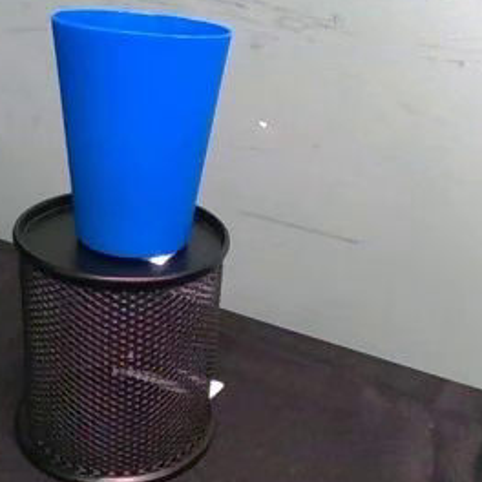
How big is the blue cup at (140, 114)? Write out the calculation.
Physical size ≈ 9.4 cm
Opposite edges: (140, 13), (140, 256)
Apparent size = 256 - 13 = 243 px
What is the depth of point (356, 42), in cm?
59.7
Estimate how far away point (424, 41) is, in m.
0.574
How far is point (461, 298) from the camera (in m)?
0.645
